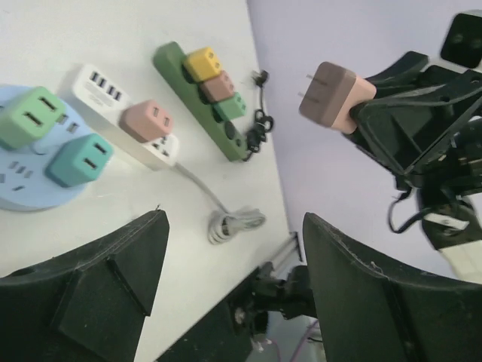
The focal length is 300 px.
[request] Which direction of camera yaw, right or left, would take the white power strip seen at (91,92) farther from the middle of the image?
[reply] Right
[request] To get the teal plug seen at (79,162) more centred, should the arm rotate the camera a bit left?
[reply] Yes
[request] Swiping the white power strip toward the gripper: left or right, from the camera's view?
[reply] Right
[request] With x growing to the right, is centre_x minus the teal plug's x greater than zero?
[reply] Yes
